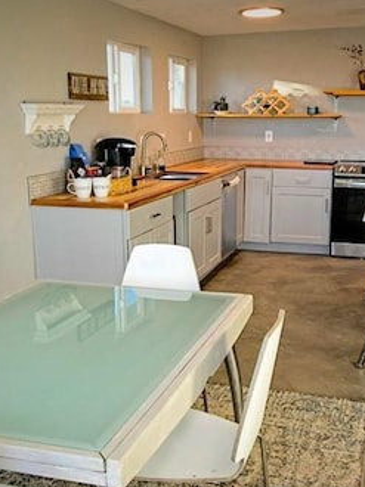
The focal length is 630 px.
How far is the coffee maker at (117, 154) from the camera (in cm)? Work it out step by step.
Edge pixels: (92, 152), (135, 152)
True size ≈ 29.4 cm
Size in the image = 135 - 92 = 43 px
Depth = focal length · true size / size in the image = 630 · 29.4 / 43 = 430.7 cm
